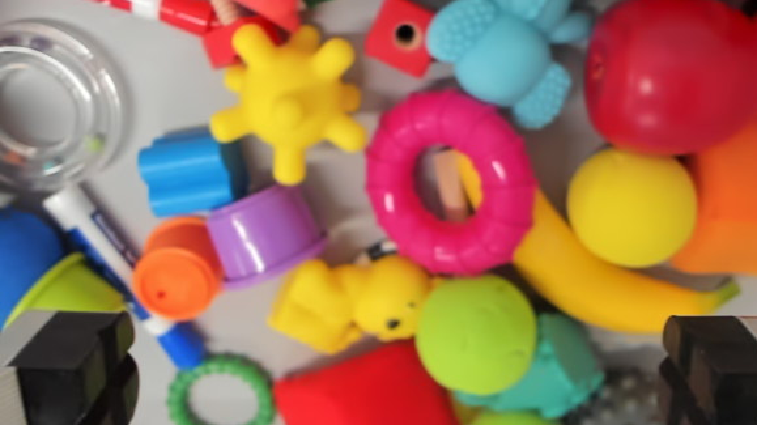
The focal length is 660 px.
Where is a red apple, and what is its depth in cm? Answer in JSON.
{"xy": [677, 63], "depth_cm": 28.3}
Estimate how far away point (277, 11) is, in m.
0.29
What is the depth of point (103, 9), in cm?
33.4
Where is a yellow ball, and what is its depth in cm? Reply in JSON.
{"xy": [632, 202], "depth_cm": 31.4}
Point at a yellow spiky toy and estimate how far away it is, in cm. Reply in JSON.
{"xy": [294, 103], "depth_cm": 29.0}
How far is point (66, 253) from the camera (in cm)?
35.2
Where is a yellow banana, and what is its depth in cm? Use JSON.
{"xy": [615, 298], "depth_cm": 35.2}
